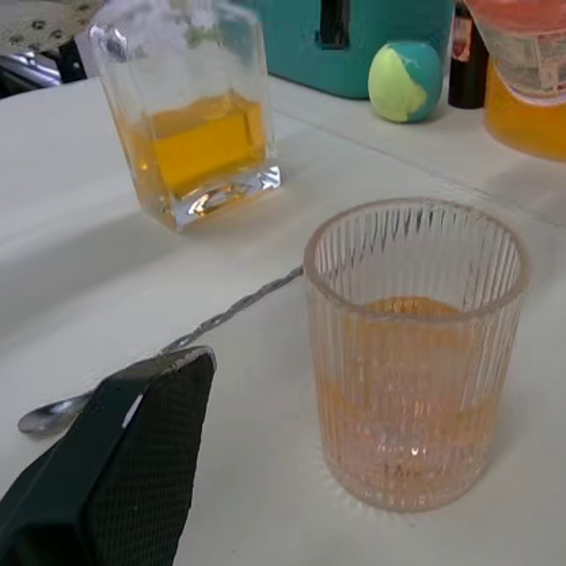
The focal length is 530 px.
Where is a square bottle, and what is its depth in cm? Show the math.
Location: (187, 122)
Opposite edges: (116, 125), (265, 71)
Apparent span = √((265 - 116)² + (125 - 71)²) = 158 px
Real span ≈ 10.1 cm
Distance = focal length × real span / apparent span = 530 × 10.1 / 158 = 33.9 cm
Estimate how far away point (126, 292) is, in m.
0.30
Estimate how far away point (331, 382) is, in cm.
17.8
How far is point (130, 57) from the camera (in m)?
0.30
